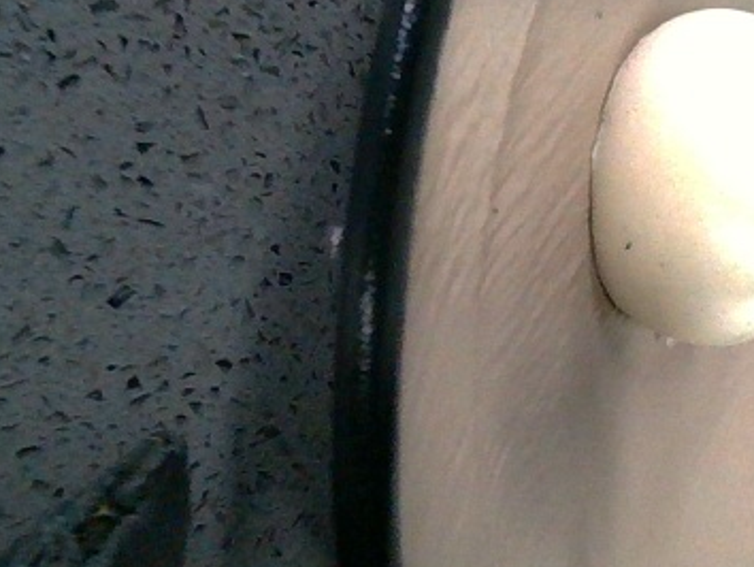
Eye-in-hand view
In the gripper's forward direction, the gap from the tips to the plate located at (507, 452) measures 2.2cm.
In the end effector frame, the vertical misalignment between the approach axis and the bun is 1.9cm up.
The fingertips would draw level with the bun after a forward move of 4.0cm.
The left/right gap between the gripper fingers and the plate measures 0.5cm right.
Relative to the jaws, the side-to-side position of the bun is 3.8cm right.
